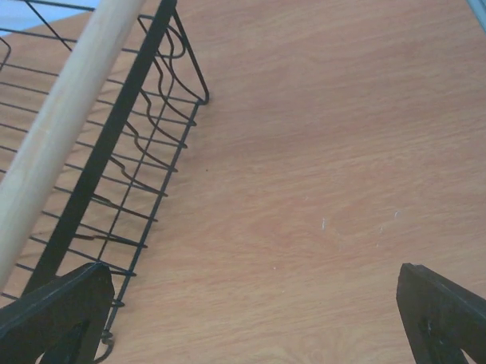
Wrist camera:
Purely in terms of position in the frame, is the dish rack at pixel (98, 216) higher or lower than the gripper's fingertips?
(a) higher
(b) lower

(a) higher

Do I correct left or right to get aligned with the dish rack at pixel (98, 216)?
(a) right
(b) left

(b) left

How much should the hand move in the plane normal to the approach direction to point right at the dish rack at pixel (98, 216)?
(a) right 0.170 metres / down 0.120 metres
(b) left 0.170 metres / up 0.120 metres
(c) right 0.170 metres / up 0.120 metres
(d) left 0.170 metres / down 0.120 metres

(d) left 0.170 metres / down 0.120 metres

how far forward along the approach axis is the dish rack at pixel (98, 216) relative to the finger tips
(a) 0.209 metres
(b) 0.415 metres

(a) 0.209 metres

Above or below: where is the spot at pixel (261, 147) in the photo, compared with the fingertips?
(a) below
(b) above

(b) above

